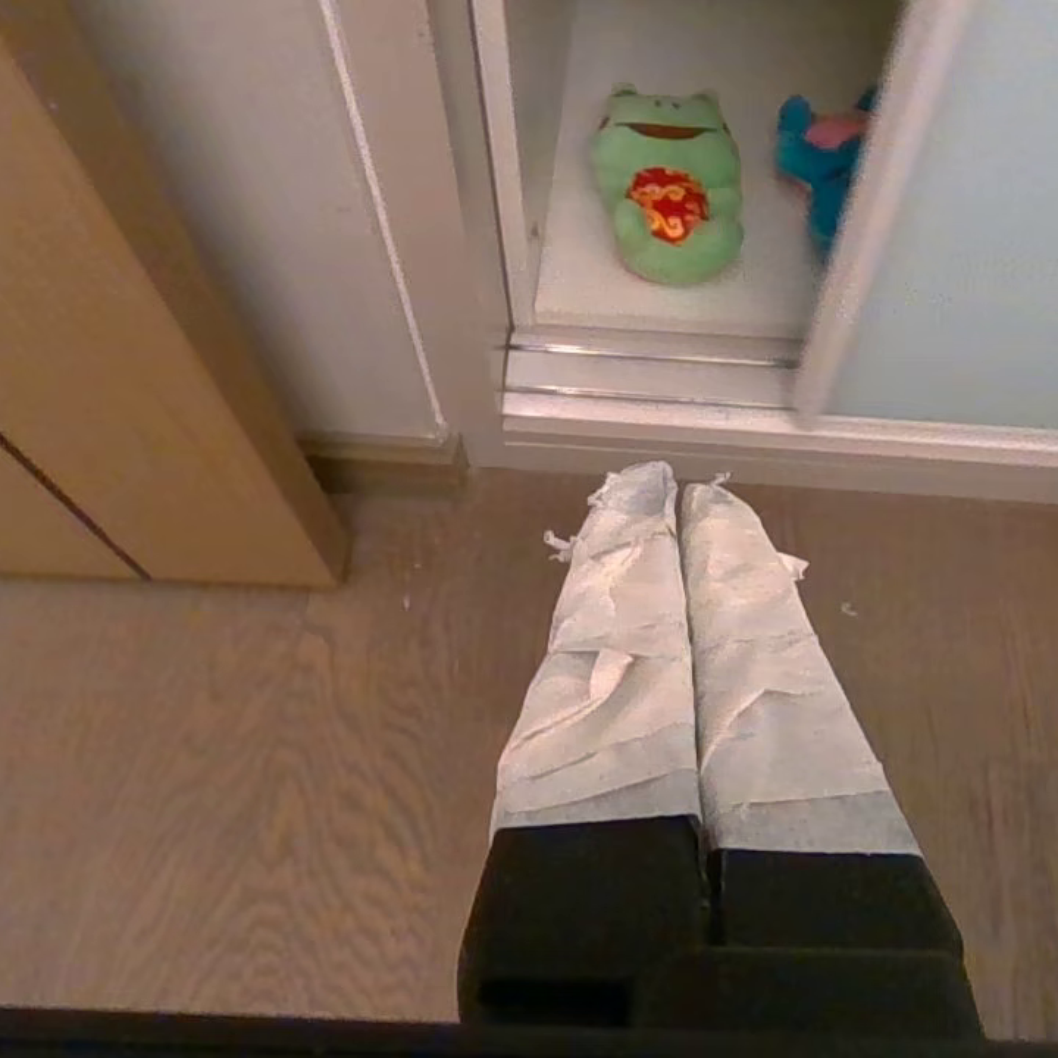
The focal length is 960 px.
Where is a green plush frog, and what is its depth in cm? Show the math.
Location: (664, 156)
Endpoints: (660, 96), (674, 284)
Size in pixels = √((674 - 660)² + (284 - 96)²) = 189 px
Actual size ≈ 15.9 cm
Depth = focal length × actual size / size in pixels = 960 × 15.9 / 189 = 80.8 cm
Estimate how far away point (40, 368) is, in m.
0.489
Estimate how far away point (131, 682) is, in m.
0.739
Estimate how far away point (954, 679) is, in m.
0.732
